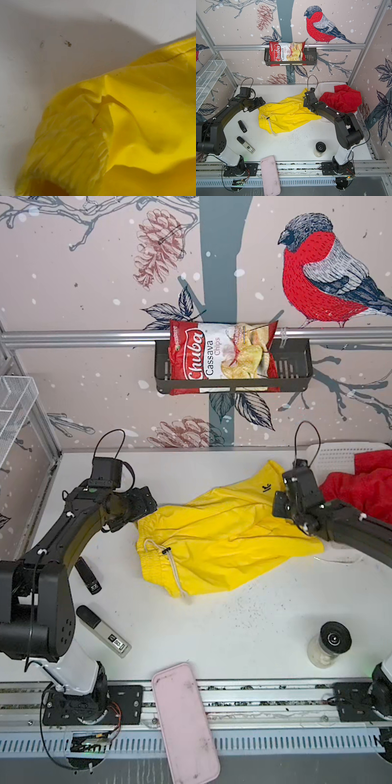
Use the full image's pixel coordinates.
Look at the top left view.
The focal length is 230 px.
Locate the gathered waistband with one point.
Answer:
[61,175]

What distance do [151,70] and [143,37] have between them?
0.126 feet

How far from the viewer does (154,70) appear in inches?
8.86

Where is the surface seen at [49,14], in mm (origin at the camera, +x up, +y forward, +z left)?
(70, 196, 43)

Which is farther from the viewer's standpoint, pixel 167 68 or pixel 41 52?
pixel 167 68

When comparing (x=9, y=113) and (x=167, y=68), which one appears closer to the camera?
(x=9, y=113)

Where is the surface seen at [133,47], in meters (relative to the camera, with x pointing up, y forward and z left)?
(0.050, 0.233, -0.038)

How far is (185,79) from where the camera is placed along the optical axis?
0.243 m

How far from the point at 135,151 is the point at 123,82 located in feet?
0.189

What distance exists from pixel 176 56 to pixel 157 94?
0.068 meters

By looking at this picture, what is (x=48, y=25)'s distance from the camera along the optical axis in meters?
0.197

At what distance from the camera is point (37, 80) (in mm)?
199

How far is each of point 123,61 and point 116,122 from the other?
2.51 inches

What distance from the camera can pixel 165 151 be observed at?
20.9cm

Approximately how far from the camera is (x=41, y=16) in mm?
194

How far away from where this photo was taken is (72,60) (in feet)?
0.685

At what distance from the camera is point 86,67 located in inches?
8.47
